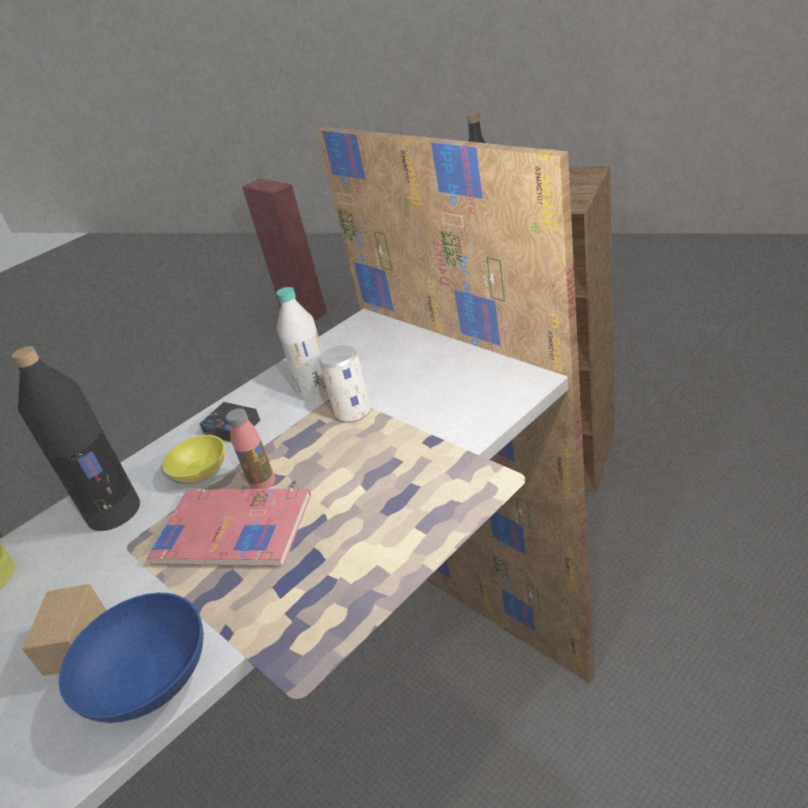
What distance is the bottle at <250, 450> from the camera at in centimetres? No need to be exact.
Approximately 113 cm

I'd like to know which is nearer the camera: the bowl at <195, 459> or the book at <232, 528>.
The book

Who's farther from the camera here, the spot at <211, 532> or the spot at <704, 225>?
The spot at <704, 225>

